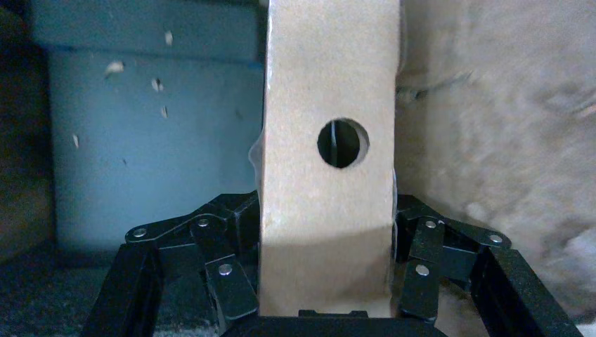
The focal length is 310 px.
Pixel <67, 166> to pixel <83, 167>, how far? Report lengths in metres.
0.012 metres
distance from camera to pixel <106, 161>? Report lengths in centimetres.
23.9 centimetres
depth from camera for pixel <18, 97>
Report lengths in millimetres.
213 millimetres
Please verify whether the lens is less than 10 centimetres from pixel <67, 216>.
no
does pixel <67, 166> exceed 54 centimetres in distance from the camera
no
